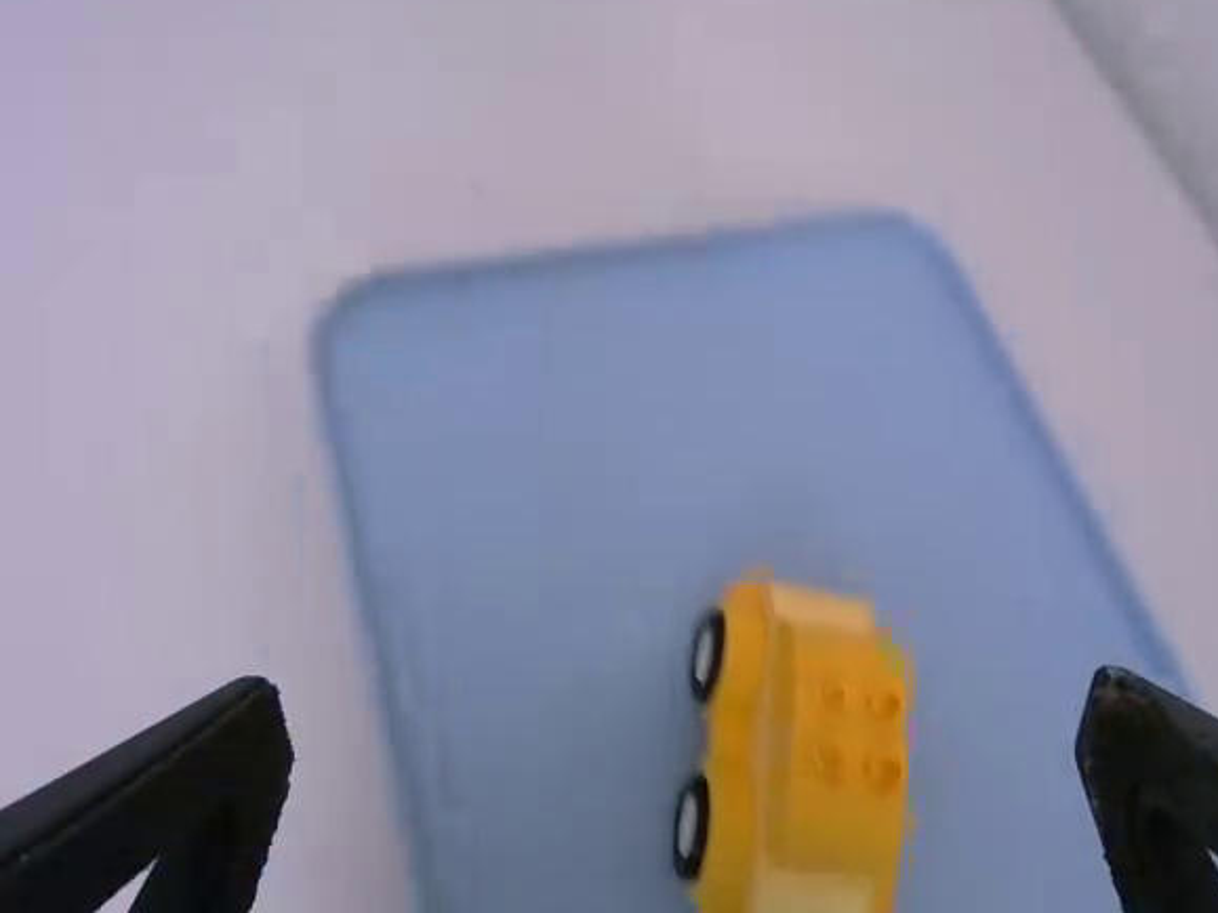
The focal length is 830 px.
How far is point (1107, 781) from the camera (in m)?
0.089
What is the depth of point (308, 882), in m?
0.221
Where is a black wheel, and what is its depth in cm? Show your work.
Position in the image: (707, 640)
Edges: (707, 613), (707, 701)
Apparent span = 701 − 613 = 88 px
Real span ≈ 2.6 cm
Depth = focal length × real span ÷ apparent span = 830 × 2.6 ÷ 88 = 24.5 cm
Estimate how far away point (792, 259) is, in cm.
35.8
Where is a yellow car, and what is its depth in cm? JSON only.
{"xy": [792, 813], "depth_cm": 19.9}
